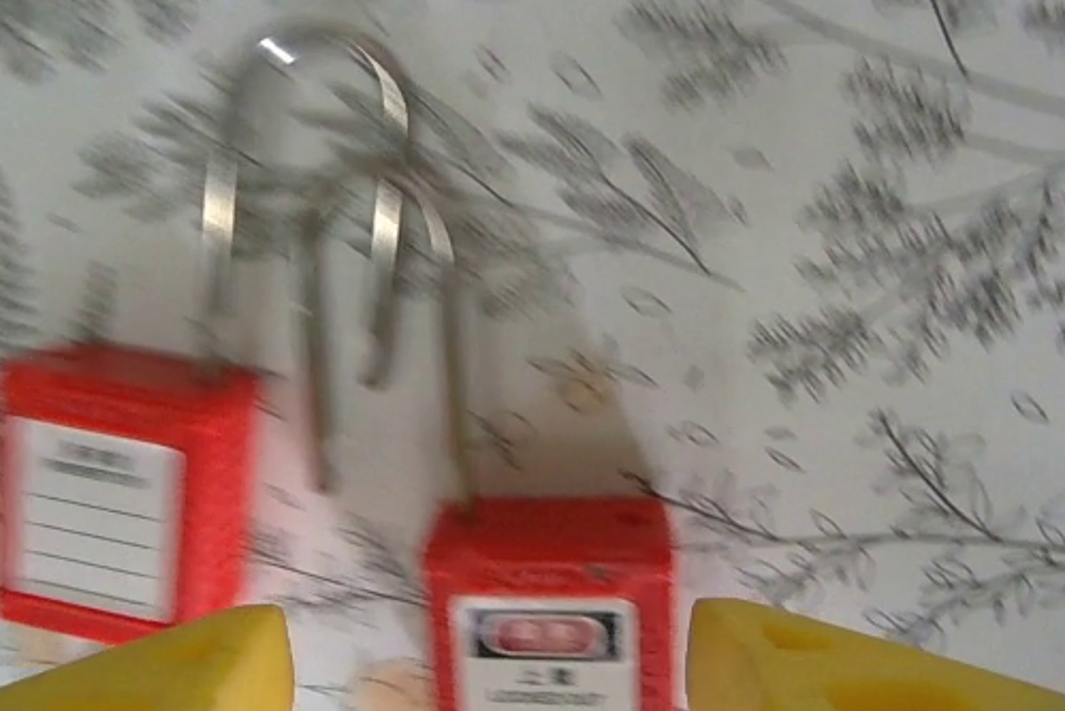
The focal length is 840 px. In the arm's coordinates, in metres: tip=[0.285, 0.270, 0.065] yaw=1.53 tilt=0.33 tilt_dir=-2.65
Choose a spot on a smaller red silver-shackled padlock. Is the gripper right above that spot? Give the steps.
Smaller red silver-shackled padlock: pixel (124, 443)
Spot straight below the gripper: (527, 521)
Error right in the image ≈ -0.062 m
Error up in the image ≈ 0.012 m
Image right, in the arm's axes = (cos(yaw), sin(yaw)) = (cos(1.53), sin(1.53)) = (0.041, 0.999)
Image up, in the arm's axes = (-sin(yaw), cos(yaw)) = (-0.999, 0.041)
Move = error right × image right + error up × image up = -0.062 × (0.041, 0.999) + 0.012 × (-0.999, 0.041) = (-0.015, -0.061) m
New position = tip + move = (0.285, 0.270) + (-0.015, -0.061) = (0.270, 0.209) m
Distance to move = √((-0.015)² + (-0.061)²) = 0.063 m
Lined up (within 0.02 m)? 0.063 ≥ 0.02, so no
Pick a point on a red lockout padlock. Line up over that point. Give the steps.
Red lockout padlock: pixel (547, 588)
Spot straight below the gripper: (527, 521)
Error right in the image ≈ 0.004 m
Error up in the image ≈ -0.008 m
Image right, in the arm's axes = (cos(yaw), sin(yaw)) = (cos(1.53), sin(1.53)) = (0.041, 0.999)
Image up, in the arm's axes = (-sin(yaw), cos(yaw)) = (-0.999, 0.041)
Move = error right × image right + error up × image up = 0.004 × (0.041, 0.999) + (-0.008) × (-0.999, 0.041) = (0.008, 0.004) m
New position = tip + move = (0.285, 0.270) + (0.008, 0.004) = (0.293, 0.274) m
Distance to move = √(0.008² + 0.004²) = 0.009 m
Lined up before moving (within 0.02 m)? 0.009 < 0.02, so yes
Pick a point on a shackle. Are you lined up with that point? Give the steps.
Shackle: pixel (276, 48)
Spot straight below the gripper: (527, 521)
Error right in the image ≈ -0.041 m
Error up in the image ≈ 0.074 m
Image right, in the arm's axes = (cos(yaw), sin(yaw)) = (cos(1.53), sin(1.53)) = (0.041, 0.999)
Image up, in the arm's axes = (-sin(yaw), cos(yaw)) = (-0.999, 0.041)
Move = error right × image right + error up × image up = -0.041 × (0.041, 0.999) + 0.074 × (-0.999, 0.041) = (-0.076, -0.038) m
New position = tip + move = (0.285, 0.270) + (-0.076, -0.038) = (0.209, 0.232) m
Distance to move = √((-0.076)² + (-0.038)²) = 0.085 m
Lined up (within 0.02 m)? 0.085 ≥ 0.02, so no
